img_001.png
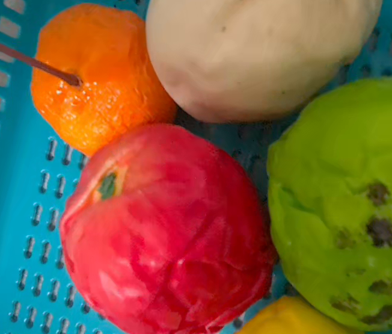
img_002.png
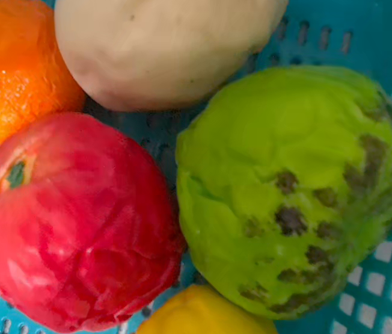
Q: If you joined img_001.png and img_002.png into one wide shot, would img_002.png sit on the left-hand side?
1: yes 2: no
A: 2: no
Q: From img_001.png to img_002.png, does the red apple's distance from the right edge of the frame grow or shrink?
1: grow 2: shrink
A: 1: grow
